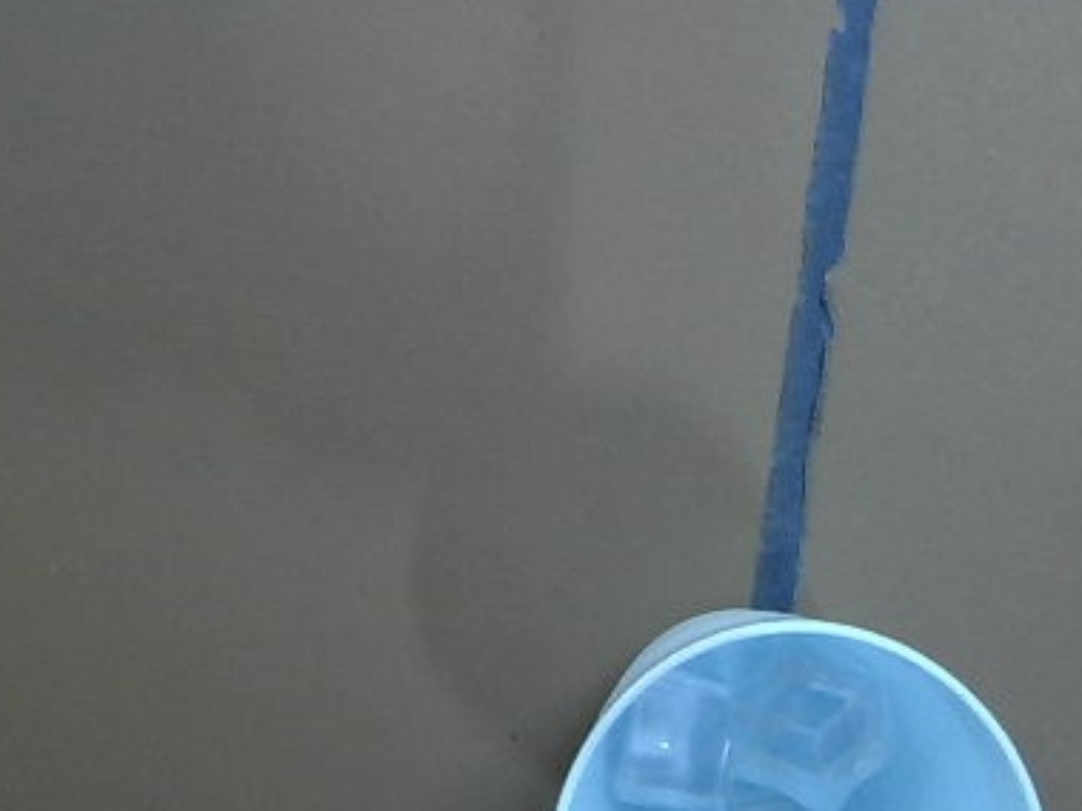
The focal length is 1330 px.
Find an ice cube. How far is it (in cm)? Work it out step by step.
Location: (672, 735)
Edges: (618, 741), (730, 747)
Apparent size = sqrt((730 - 618)^2 + (747 - 741)^2) = 112 px
Real size ≈ 2.3 cm
Depth = focal length * real size / apparent size = 1330 * 2.3 / 112 = 27.3 cm
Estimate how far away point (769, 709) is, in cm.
27.8
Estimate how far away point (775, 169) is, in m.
0.298
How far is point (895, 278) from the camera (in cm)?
29.6
